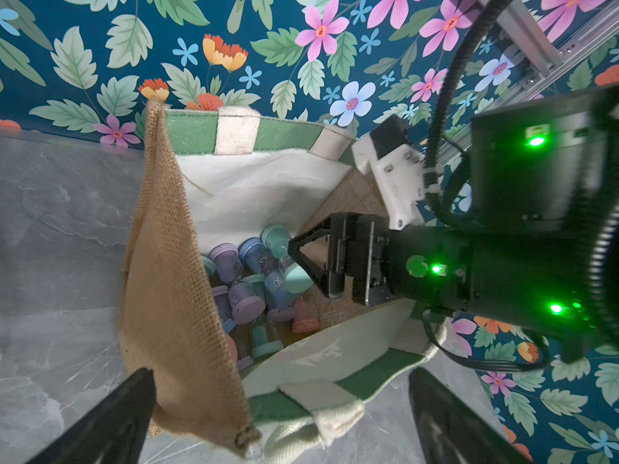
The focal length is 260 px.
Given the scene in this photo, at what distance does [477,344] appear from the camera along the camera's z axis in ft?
2.25

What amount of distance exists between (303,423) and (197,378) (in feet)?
0.19

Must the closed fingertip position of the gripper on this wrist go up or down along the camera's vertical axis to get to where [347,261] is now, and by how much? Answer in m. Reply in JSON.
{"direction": "up", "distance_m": 0.029}

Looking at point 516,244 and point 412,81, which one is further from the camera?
point 412,81

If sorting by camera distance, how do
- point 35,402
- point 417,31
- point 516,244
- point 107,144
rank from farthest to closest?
point 417,31 → point 107,144 → point 35,402 → point 516,244

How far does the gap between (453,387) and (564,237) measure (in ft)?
1.78

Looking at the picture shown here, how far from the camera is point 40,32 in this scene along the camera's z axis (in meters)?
0.26

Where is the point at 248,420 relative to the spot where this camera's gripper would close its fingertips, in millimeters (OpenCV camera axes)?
(-15, 19, 5)

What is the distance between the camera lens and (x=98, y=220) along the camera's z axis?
1.031 ft

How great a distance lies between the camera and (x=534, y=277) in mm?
148

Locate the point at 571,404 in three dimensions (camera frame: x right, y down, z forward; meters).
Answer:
(0.522, 0.324, 0.568)

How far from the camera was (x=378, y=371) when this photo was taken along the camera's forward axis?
0.18 m

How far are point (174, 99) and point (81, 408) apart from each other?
37.2 centimetres

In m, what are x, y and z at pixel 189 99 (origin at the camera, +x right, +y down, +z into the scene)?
(-0.181, -0.187, 0.375)

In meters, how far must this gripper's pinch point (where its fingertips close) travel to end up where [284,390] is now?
0.06

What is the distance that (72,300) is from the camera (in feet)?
0.86

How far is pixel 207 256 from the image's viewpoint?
352 millimetres

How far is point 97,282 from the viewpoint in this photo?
283 millimetres

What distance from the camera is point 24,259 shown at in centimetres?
25.3

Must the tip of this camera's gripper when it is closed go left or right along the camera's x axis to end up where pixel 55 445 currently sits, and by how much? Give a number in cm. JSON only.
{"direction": "left", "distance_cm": 5.1}

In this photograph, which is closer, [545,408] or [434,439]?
[434,439]

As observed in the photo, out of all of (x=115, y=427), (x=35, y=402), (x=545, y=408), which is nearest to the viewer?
(x=115, y=427)

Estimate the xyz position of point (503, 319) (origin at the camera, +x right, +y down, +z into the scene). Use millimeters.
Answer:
(114, 49, 165)

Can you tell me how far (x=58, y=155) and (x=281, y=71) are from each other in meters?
0.33

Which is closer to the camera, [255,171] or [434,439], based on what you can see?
[434,439]

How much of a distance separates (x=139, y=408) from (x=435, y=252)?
0.575 ft

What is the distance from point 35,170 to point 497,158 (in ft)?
1.54
